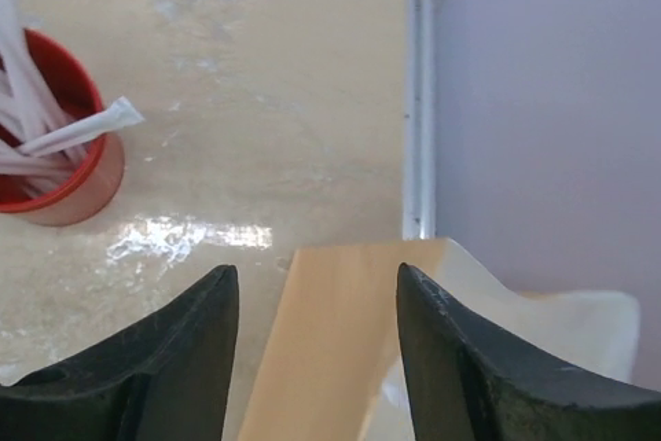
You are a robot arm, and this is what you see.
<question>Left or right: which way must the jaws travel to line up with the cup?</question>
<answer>Should be left.</answer>
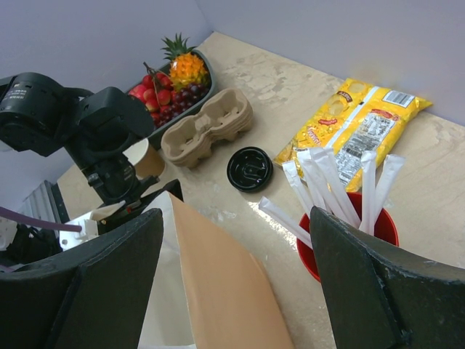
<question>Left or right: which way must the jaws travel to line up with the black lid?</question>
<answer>Should be right.</answer>
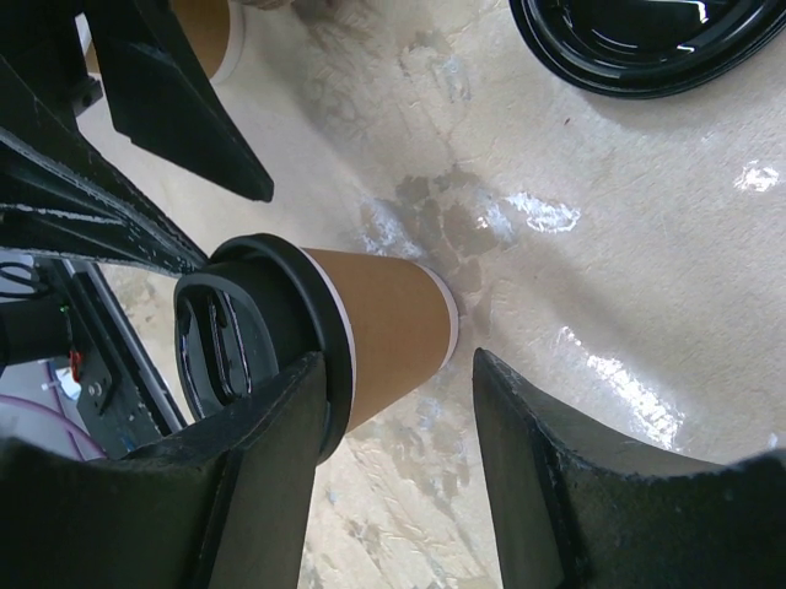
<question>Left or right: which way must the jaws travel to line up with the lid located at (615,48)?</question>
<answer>Should be right.</answer>
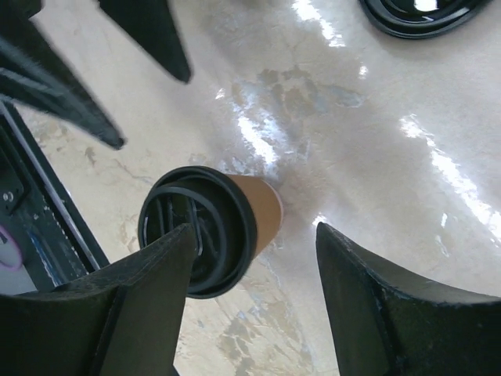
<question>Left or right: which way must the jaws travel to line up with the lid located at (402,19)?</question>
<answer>Should be right.</answer>
